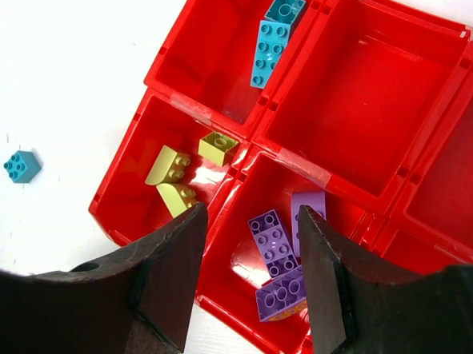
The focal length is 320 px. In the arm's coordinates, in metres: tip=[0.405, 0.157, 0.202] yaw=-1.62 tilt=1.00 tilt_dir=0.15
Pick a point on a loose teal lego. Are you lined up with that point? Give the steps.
Loose teal lego: at (22, 166)
Where the gripper would land if lowered straight down: (311, 207)
Gap right in the image: about -0.375 m
Gap up in the image: about 0.051 m
Image right, in the arm's axes = (cos(yaw), sin(yaw)) = (cos(-1.62), sin(-1.62)) = (-0.049, -0.999)
Image up, in the arm's axes = (-sin(yaw), cos(yaw)) = (0.999, -0.049)
Move = gap right * image right + gap up * image up = -0.375 * (-0.049, -0.999) + 0.051 * (0.999, -0.049) = (0.069, 0.372) m
New position = tip + move = (0.405, 0.157) + (0.069, 0.372) = (0.474, 0.529) m
Length of the move = sqrt(0.069^2 + 0.372^2) = 0.378 m
Lined up (within 0.02 m)? 0.378 >= 0.02, so no
